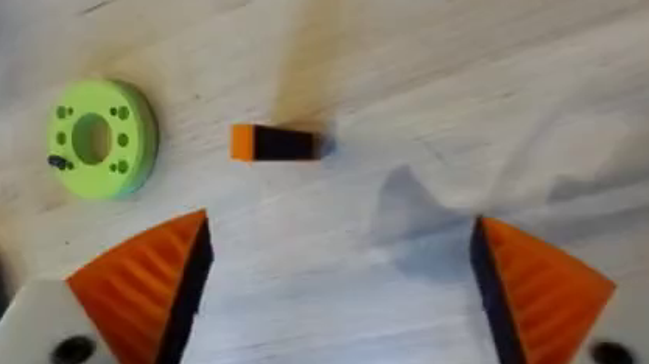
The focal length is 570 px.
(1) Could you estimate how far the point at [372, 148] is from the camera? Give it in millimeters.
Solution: 360
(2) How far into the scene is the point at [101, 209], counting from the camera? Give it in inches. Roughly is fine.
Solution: 17
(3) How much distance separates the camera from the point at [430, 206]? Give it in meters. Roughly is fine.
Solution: 0.35
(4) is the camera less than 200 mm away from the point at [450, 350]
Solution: No.
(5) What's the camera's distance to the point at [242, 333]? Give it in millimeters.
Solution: 399
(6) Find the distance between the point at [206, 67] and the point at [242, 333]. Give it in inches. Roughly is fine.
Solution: 7
